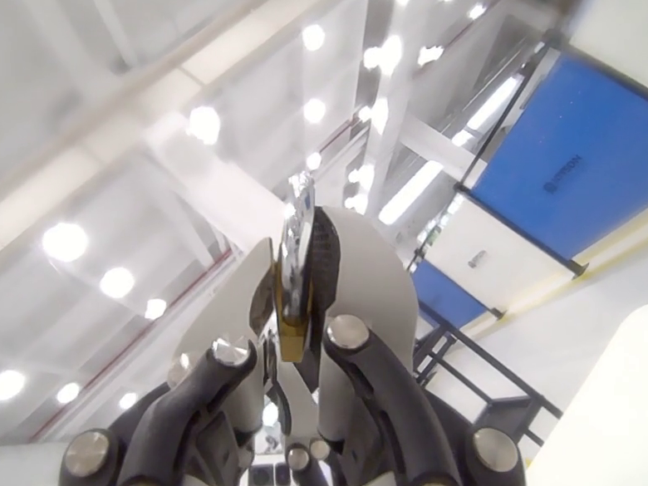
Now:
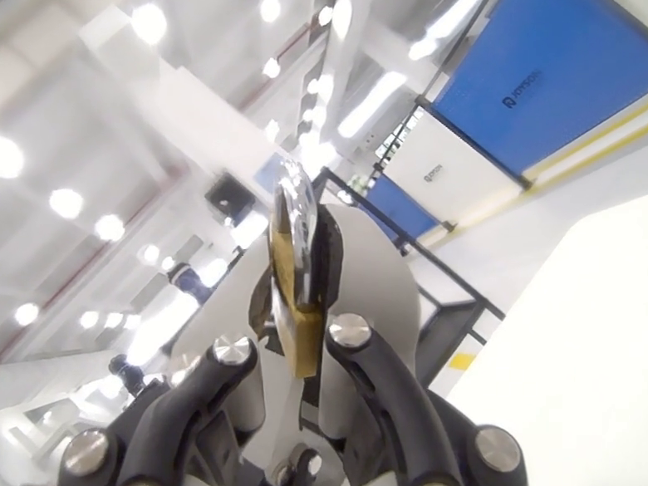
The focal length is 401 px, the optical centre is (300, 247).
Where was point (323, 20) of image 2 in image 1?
[363, 117]
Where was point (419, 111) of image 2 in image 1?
[459, 197]
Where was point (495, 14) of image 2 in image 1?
[529, 105]
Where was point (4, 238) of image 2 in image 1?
[57, 317]
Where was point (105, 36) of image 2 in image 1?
[166, 136]
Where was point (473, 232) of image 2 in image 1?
[523, 319]
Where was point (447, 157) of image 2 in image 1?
[490, 242]
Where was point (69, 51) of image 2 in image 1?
[133, 150]
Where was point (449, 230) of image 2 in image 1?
[498, 317]
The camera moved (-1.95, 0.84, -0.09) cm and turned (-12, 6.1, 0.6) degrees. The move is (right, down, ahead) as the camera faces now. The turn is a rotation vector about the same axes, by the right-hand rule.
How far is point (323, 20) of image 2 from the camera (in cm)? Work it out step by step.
Match in image 1: (363, 117)
Lens distortion: small
Corrected for the turn = (363, 117) rotated by (12, -6.1, -0.6) degrees = (322, 17)
Shift in y = 17 - 20 = -3 px, too small to triangulate
Estimated depth ≈ 537.4 cm
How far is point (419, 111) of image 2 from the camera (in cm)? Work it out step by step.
Match in image 1: (459, 197)
Lens distortion: small
Corrected for the turn = (459, 197) rotated by (12, -6.1, -0.6) degrees = (417, 110)
Shift in x = 417 - 419 = -2 px, too small to triangulate
Estimated depth ≈ 317.7 cm
